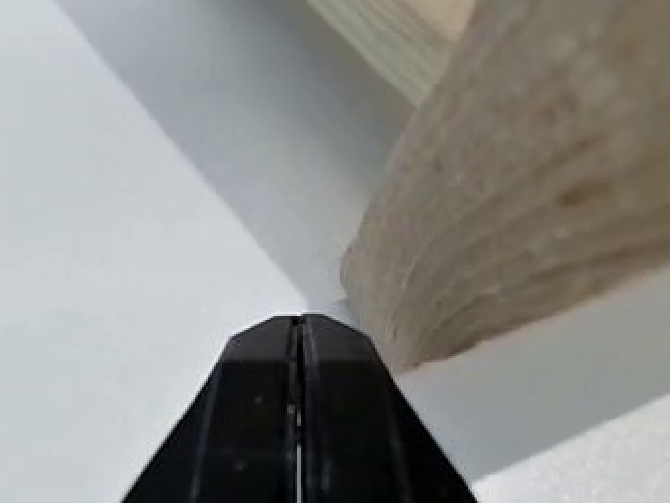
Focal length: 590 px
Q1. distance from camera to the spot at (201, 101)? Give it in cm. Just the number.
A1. 15.6

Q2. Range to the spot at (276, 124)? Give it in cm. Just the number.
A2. 15.3

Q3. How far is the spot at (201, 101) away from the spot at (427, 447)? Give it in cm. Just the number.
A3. 11.7

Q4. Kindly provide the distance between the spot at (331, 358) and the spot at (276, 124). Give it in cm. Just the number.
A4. 8.9

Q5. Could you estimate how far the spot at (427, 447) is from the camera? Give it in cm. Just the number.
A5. 6.6

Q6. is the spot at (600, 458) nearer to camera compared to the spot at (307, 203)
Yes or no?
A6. Yes.

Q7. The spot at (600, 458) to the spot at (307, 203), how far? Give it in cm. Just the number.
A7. 8.3

